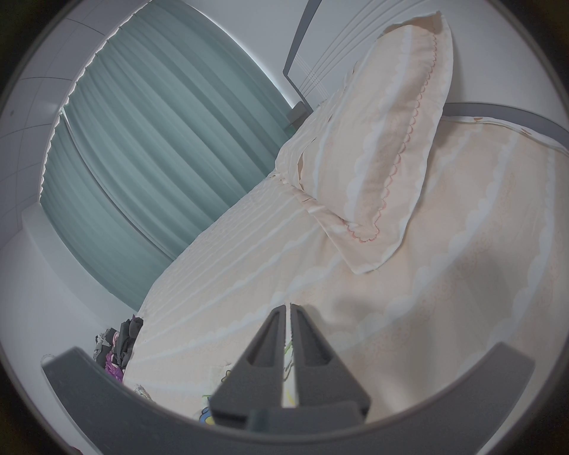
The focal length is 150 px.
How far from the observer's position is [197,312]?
0.883 ft

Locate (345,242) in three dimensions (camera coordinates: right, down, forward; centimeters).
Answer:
(6.9, 1.6, 16.4)

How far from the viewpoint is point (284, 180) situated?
1.602ft

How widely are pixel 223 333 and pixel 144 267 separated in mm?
1899

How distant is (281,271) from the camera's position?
0.205 metres

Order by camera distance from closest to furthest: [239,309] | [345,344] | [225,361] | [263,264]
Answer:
[345,344]
[225,361]
[239,309]
[263,264]

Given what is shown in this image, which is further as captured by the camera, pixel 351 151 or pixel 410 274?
pixel 351 151

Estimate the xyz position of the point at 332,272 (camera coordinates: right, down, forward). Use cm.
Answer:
(5.1, 4.7, 15.2)

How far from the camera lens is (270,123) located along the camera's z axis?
1092 mm

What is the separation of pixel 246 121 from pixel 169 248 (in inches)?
54.18

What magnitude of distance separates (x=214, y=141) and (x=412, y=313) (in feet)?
4.499

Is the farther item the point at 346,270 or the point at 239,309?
the point at 239,309

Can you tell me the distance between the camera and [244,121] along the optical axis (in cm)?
103.5

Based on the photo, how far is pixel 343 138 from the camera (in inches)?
6.64

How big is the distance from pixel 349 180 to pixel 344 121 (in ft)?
0.287

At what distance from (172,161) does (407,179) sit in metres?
1.462

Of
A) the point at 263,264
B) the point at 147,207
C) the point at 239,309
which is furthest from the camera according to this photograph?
the point at 147,207

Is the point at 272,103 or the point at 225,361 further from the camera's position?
the point at 272,103

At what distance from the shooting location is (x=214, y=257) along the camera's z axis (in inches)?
17.59

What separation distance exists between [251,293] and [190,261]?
618 mm

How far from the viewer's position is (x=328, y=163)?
19.1cm

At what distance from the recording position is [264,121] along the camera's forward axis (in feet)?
3.517

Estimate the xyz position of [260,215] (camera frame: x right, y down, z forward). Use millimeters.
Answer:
(-69, -36, 440)
